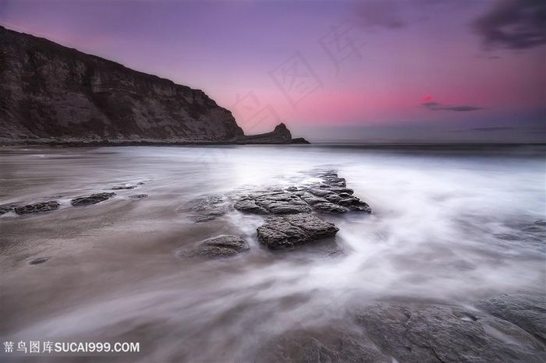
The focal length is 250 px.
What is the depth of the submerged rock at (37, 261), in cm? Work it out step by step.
Edges: (29, 263), (48, 258)
True size ~ 22.0 cm
Size in pixels = sqrt((48 - 29)**2 + (263 - 258)**2) = 20 px
Distance from the camera = focal length * true size / size in pixels = 250 * 22.0 / 20 = 275.0 cm
